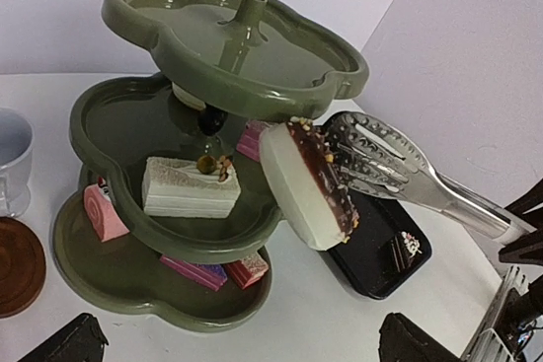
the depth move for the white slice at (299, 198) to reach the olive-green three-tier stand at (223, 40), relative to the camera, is farther
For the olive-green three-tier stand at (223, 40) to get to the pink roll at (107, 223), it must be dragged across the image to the left.
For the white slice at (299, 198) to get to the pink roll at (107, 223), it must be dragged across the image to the left.
